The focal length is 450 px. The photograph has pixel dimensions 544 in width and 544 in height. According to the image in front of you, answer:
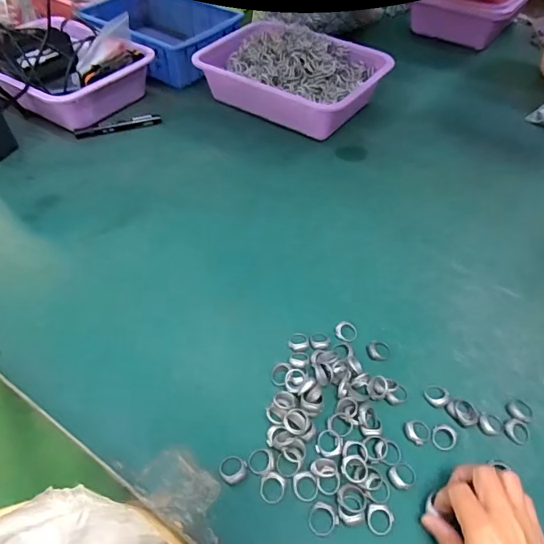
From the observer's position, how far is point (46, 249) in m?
0.582

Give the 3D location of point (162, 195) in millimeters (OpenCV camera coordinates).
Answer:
(-161, -113, 661)

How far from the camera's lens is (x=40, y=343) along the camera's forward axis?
0.499m

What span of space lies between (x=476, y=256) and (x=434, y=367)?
0.614ft

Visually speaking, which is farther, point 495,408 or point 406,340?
point 406,340

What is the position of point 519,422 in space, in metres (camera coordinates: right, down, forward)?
(0.235, 0.143, 0.427)

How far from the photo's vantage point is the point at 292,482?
0.391 metres

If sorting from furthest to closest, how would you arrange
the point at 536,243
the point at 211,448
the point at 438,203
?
1. the point at 438,203
2. the point at 536,243
3. the point at 211,448

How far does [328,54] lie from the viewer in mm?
803

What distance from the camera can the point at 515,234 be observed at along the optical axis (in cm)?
59.9

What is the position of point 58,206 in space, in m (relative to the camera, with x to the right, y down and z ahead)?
(-0.304, -0.093, 0.641)

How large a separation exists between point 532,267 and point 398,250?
16.4cm

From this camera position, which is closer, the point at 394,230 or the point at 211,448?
the point at 211,448

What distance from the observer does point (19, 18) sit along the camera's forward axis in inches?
38.26

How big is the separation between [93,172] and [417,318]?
516mm

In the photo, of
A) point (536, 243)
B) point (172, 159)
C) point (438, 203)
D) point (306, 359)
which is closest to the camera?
point (306, 359)

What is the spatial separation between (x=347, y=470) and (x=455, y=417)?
0.394 feet

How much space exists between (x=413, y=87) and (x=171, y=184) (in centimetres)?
51.3

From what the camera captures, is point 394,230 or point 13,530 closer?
point 13,530

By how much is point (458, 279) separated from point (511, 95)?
514 mm

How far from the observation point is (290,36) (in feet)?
2.627

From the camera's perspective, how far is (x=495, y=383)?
458 millimetres

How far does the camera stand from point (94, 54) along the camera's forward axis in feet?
2.442
